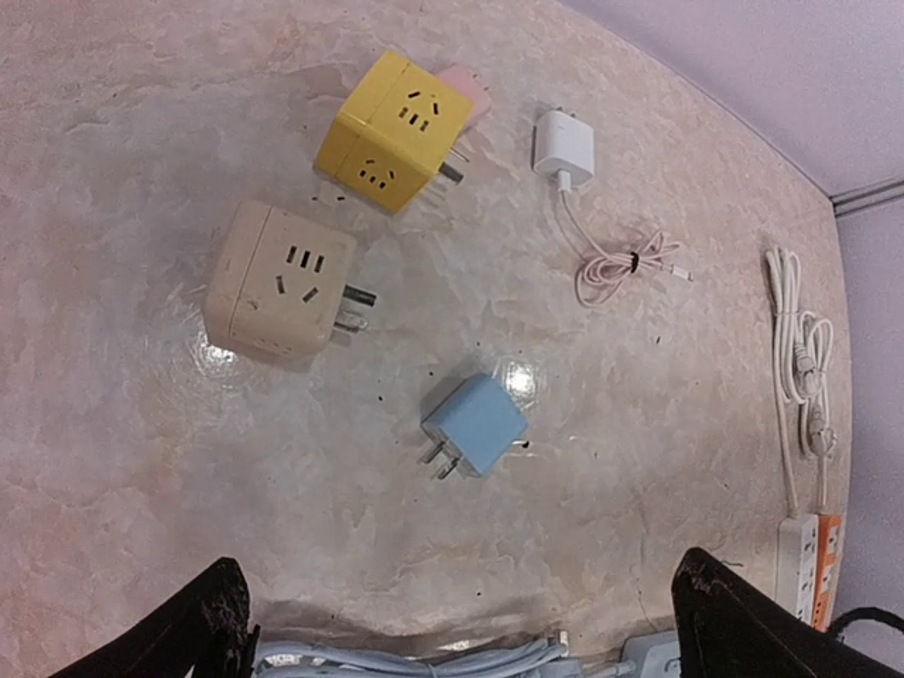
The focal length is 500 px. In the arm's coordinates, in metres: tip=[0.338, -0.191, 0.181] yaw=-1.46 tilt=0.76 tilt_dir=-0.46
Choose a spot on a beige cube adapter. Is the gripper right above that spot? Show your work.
Beige cube adapter: pixel (277, 288)
Going straight down, the gripper lands at: (307, 487)
Gap right in the image: about -0.024 m
Gap up in the image: about 0.089 m
Image right, in the arm's axes = (cos(yaw), sin(yaw)) = (cos(-1.46), sin(-1.46)) = (0.111, -0.994)
Image up, in the arm's axes = (-sin(yaw), cos(yaw)) = (0.994, 0.111)
Move = gap right * image right + gap up * image up = -0.024 * (0.111, -0.994) + 0.089 * (0.994, 0.111) = (0.086, 0.034) m
New position = tip + move = (0.338, -0.191) + (0.086, 0.034) = (0.424, -0.157) m
Length of the move = sqrt(0.086^2 + 0.034^2) = 0.092 m
Lined up (within 0.02 m)? 0.092 >= 0.02, so no
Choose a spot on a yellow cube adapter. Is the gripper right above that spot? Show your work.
Yellow cube adapter: pixel (397, 126)
Going straight down, the gripper lands at: (307, 487)
Gap right in the image: about 0.027 m
Gap up in the image: about 0.177 m
Image right, in the arm's axes = (cos(yaw), sin(yaw)) = (cos(-1.46), sin(-1.46)) = (0.111, -0.994)
Image up, in the arm's axes = (-sin(yaw), cos(yaw)) = (0.994, 0.111)
Move = gap right * image right + gap up * image up = 0.027 * (0.111, -0.994) + 0.177 * (0.994, 0.111) = (0.179, -0.007) m
New position = tip + move = (0.338, -0.191) + (0.179, -0.007) = (0.517, -0.198) m
Length of the move = sqrt(0.179^2 + (-0.007)^2) = 0.179 m
Lined up (within 0.02 m)? 0.179 >= 0.02, so no
